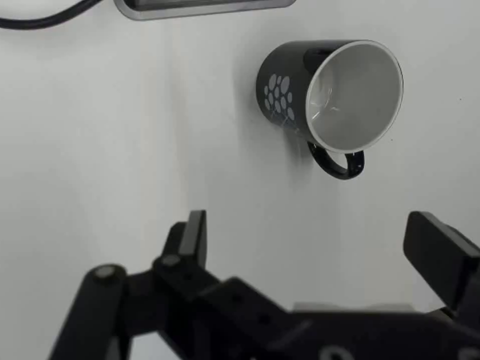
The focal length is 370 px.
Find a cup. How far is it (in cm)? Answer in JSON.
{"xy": [328, 80], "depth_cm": 36.8}
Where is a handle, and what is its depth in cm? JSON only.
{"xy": [344, 174], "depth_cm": 32.0}
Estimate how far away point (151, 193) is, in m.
0.352
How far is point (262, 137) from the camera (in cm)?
37.1
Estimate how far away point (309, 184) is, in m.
0.405
